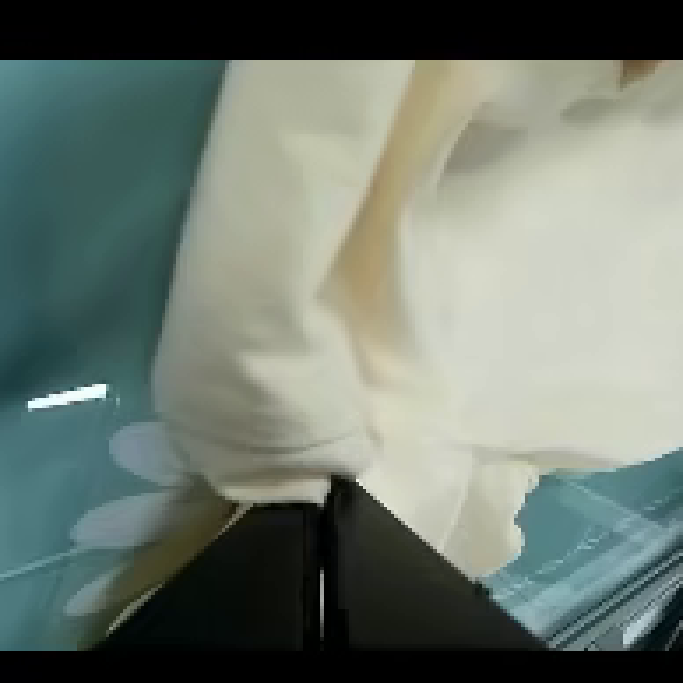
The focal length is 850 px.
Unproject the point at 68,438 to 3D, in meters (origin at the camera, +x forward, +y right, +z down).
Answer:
(0.162, -0.053, 0.019)

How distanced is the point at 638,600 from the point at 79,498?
1.561 feet

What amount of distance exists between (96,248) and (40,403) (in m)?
0.031

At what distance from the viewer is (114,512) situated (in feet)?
0.593

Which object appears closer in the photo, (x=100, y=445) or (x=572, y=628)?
(x=100, y=445)

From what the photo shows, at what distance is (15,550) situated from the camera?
0.168m

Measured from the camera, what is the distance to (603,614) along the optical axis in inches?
20.29

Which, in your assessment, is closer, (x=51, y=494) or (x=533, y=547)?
(x=51, y=494)

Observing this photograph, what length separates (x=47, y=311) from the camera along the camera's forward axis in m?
0.145

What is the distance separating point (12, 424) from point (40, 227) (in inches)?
1.50

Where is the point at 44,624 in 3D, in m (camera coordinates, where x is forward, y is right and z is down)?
(0.184, -0.066, 0.063)

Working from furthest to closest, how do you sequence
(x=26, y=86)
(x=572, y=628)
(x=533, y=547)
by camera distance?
1. (x=572, y=628)
2. (x=533, y=547)
3. (x=26, y=86)

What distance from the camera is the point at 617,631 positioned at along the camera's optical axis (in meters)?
0.559

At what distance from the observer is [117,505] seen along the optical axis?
181mm

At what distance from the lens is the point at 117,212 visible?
0.475ft

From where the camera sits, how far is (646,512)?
46.5 centimetres

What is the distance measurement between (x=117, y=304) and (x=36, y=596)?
70 millimetres

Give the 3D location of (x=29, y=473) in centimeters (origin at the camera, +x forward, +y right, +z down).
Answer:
(16.0, -6.0, 2.5)

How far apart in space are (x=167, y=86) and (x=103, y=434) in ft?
0.227

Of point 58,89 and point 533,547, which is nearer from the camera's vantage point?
point 58,89

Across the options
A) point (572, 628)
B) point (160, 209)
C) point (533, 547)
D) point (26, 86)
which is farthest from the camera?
point (572, 628)

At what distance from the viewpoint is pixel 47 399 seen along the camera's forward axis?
0.154 metres
